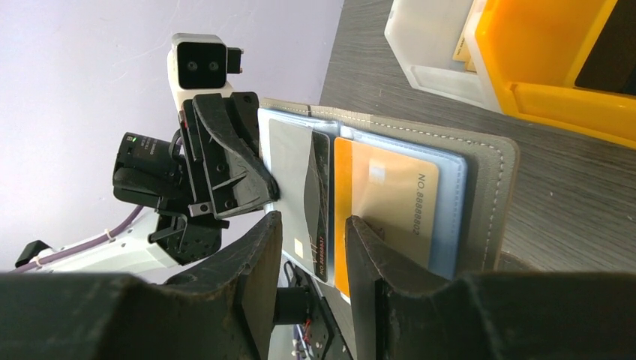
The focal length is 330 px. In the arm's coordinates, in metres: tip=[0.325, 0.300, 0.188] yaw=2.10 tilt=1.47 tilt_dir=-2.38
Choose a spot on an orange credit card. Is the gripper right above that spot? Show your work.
Orange credit card: at (385, 181)
Where the gripper would land: (556, 251)
Offset right in the picture ≈ 0.035 m (as if seen from straight overhead; perspective puts the point's pixel left of the landing spot)
Offset up in the picture ≈ 0.006 m
Picture right, in the arm's axes = (cos(yaw), sin(yaw)) = (cos(2.10), sin(2.10)) = (-0.505, 0.863)
Picture up, in the arm's axes = (-sin(yaw), cos(yaw)) = (-0.863, -0.505)
Move = offset right × picture right + offset up × picture up = 0.035 × (-0.505, 0.863) + 0.006 × (-0.863, -0.505) = (-0.023, 0.027) m
Target = tip + move = (0.325, 0.300) + (-0.023, 0.027) = (0.302, 0.327) m
Distance to move = √((-0.023)² + 0.027²) = 0.035 m
Lined up (within 0.02 m)? 0.035 ≥ 0.02, so no
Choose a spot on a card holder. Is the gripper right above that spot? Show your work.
Card holder: at (489, 151)
Where the gripper would land: (556, 251)
Offset right in the picture ≈ 0.075 m (as if seen from straight overhead; perspective puts the point's pixel left of the landing spot)
Offset up in the picture ≈ 0.001 m
Picture right, in the arm's axes = (cos(yaw), sin(yaw)) = (cos(2.10), sin(2.10)) = (-0.505, 0.863)
Picture up, in the arm's axes = (-sin(yaw), cos(yaw)) = (-0.863, -0.505)
Move = offset right × picture right + offset up × picture up = 0.075 × (-0.505, 0.863) + 0.001 × (-0.863, -0.505) = (-0.039, 0.064) m
Target = tip + move = (0.325, 0.300) + (-0.039, 0.064) = (0.286, 0.364) m
Distance to move = √((-0.039)² + 0.064²) = 0.075 m
Lined up (within 0.02 m)? 0.075 ≥ 0.02, so no
